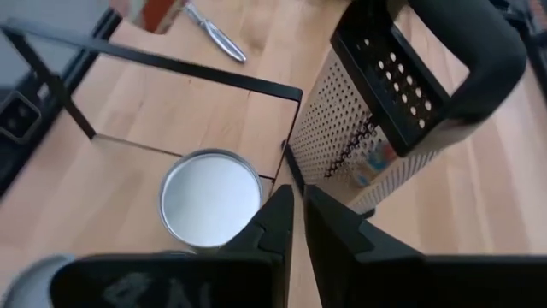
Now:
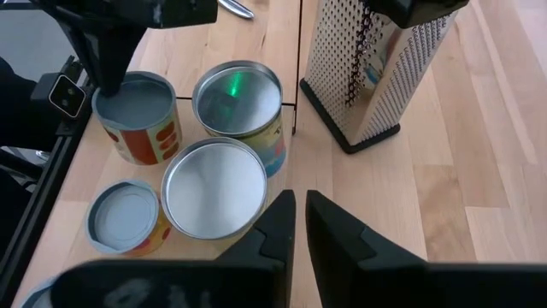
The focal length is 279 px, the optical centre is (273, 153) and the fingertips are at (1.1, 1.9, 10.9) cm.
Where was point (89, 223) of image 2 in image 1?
out of view
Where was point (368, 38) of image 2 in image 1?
[362, 145]
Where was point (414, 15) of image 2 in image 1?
[413, 150]
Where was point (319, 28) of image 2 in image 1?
[312, 106]
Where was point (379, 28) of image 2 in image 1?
[375, 142]
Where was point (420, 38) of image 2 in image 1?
[412, 162]
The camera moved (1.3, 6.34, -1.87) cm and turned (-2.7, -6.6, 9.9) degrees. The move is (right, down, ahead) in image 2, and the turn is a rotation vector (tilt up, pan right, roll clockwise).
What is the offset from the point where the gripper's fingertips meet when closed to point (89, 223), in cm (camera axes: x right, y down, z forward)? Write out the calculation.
In image 1: out of view, so can't triangulate
Estimated depth ≈ 23.4 cm
Right of the camera ≈ -15.7 cm
Down from the camera ≈ 6.0 cm
Offset = (right, down, depth) - fingertips = (-15.7, 6.0, 23.4) - (1.1, 1.9, 10.9) = (-16.8, 4.1, 12.5) cm
Between the fingers? no
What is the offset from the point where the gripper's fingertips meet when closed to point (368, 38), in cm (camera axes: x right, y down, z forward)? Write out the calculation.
In image 1: (362, 145)
Lens distortion: small
Corrected for the turn = (362, 145) rotated by (2.7, 6.6, -9.9) degrees = (395, 112)
Parallax in y = 112 - 38 = 74 px
Pixels from centre = 112 - 153 = -41 px
Depth = (focal length × move down - pixels from centre × move ahead) / parallax = (279 × 6.34 - (-41) × (-1.87)) / 74 = (1768.86 - 76.67) / 74 = 1692.19 / 74 = 22.9 cm
Right of the camera ≈ 7.9 cm
Down from the camera ≈ -9.5 cm
Offset = (right, down, depth) - fingertips = (7.9, -9.5, 22.9) - (1.1, 1.9, 10.9) = (6.8, -11.4, 12.0) cm
Between the fingers? no
